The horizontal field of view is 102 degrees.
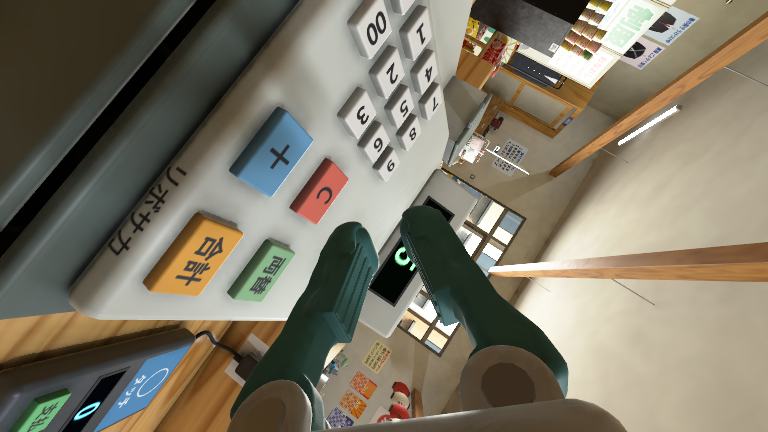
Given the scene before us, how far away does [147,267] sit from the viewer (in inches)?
5.20

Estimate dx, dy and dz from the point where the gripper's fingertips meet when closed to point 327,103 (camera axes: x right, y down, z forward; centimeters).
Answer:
(-3.3, -6.9, 4.6)

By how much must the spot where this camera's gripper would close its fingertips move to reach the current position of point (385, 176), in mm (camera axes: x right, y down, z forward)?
(-1, -40, 126)

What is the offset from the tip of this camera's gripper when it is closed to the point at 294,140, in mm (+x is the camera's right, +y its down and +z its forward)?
(-46, -46, 30)

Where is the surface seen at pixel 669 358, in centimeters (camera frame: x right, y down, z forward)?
(197.8, 98.7, 215.9)

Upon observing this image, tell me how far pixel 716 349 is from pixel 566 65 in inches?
143.29

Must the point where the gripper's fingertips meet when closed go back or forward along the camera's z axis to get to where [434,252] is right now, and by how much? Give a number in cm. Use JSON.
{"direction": "back", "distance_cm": 2.7}

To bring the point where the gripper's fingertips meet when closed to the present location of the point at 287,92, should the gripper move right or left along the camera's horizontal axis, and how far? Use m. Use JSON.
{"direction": "left", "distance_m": 0.047}

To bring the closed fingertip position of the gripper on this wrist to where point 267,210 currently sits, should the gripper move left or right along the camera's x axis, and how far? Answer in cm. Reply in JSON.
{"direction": "left", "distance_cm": 6.6}

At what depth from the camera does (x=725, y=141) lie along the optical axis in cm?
297.9

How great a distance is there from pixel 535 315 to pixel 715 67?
3.318m

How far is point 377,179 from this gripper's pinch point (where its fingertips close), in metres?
0.138

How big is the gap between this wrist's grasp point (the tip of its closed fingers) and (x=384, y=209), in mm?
173

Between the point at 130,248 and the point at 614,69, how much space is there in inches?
279.03

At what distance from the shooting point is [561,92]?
5239mm

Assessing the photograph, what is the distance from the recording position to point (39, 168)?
10.6cm

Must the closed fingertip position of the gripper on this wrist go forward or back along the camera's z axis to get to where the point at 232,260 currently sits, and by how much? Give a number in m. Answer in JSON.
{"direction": "forward", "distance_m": 0.047}

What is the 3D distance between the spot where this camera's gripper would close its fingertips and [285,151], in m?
0.070

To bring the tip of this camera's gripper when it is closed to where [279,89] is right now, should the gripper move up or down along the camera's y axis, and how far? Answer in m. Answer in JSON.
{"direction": "up", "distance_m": 0.066}

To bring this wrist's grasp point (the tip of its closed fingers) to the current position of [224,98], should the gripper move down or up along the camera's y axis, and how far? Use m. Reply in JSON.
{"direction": "up", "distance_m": 0.060}
